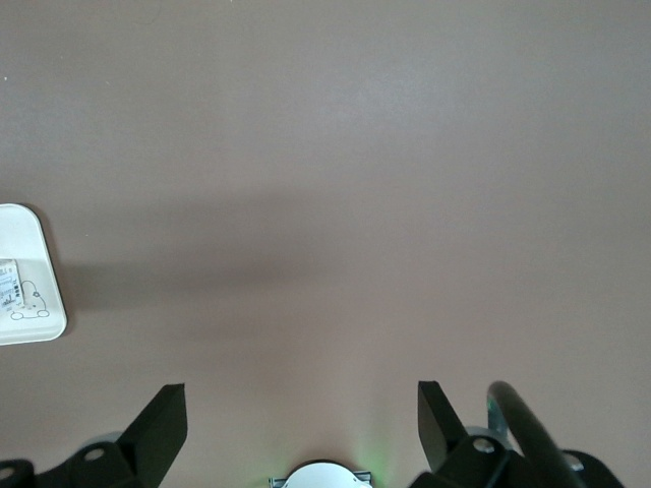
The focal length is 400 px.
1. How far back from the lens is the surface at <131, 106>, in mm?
548
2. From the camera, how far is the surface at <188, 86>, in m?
0.544
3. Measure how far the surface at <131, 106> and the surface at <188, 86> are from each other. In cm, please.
8.6
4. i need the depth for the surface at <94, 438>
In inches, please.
27.1
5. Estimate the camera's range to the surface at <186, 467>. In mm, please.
710
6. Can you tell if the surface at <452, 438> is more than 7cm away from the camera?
yes
